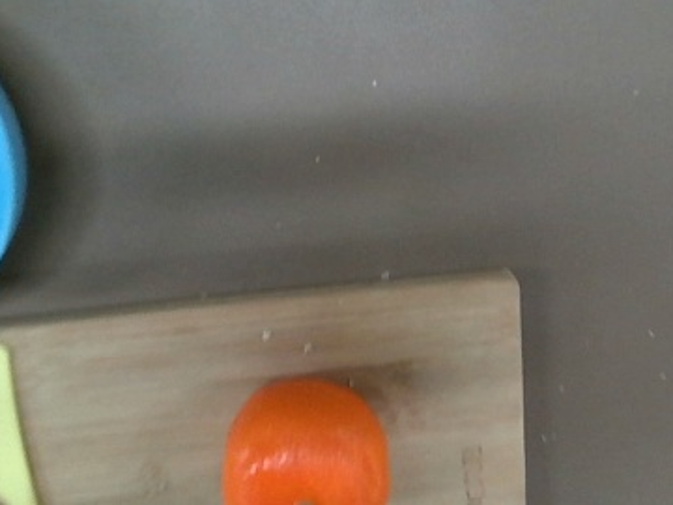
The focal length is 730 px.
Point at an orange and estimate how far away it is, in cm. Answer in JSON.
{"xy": [309, 453], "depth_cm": 28.6}
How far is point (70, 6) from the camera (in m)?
0.290
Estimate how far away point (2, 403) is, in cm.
32.3
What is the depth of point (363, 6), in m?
0.300
